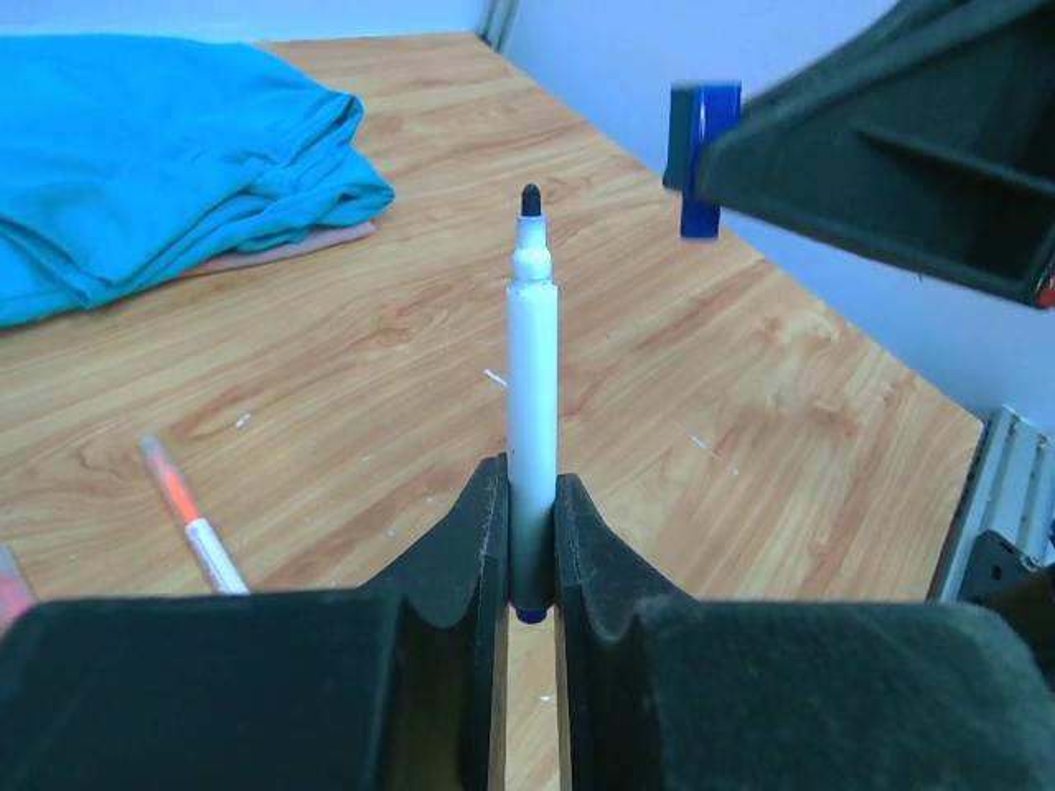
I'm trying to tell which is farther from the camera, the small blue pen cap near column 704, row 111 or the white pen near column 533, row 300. The small blue pen cap
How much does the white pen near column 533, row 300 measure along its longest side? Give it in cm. 8.1 cm
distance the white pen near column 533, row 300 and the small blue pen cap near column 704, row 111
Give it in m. 0.062 m
